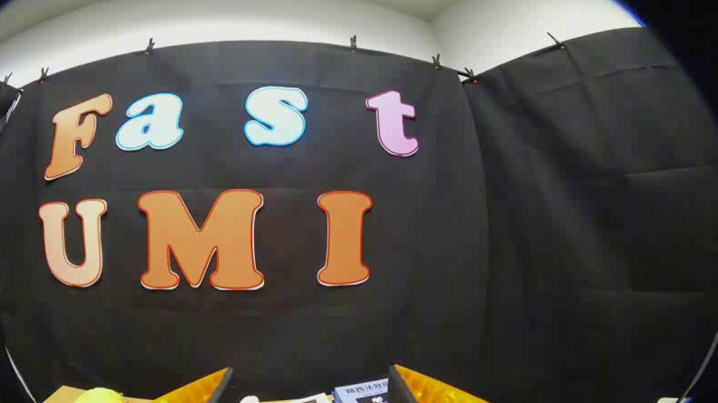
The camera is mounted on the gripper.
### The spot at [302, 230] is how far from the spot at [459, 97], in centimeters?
91.4

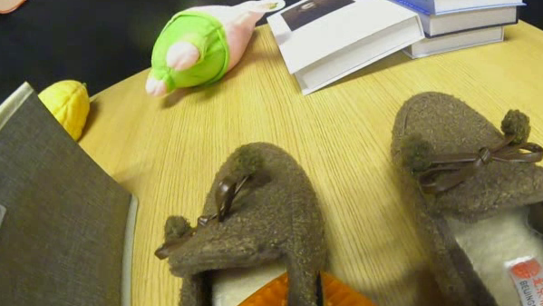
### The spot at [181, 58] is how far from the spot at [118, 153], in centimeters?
17.5

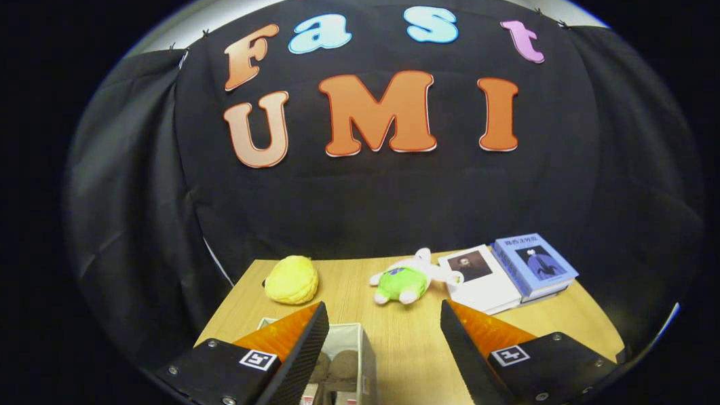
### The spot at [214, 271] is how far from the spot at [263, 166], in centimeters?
67.5

